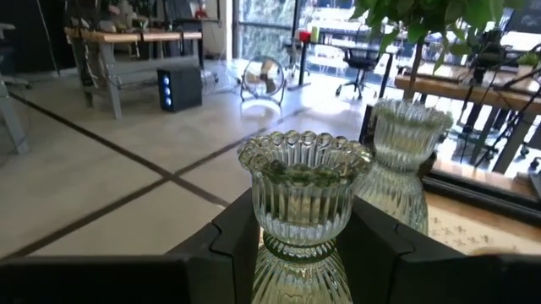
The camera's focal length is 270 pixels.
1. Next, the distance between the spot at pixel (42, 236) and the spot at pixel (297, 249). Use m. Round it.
2.0m
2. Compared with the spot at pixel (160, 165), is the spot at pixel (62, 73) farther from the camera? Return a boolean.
True
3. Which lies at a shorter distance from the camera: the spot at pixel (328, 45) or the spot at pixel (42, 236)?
The spot at pixel (42, 236)
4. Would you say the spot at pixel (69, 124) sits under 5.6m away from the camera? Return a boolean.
True
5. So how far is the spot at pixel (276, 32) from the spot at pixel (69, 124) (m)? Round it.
3.4m
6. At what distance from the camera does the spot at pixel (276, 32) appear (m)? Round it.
4.7m
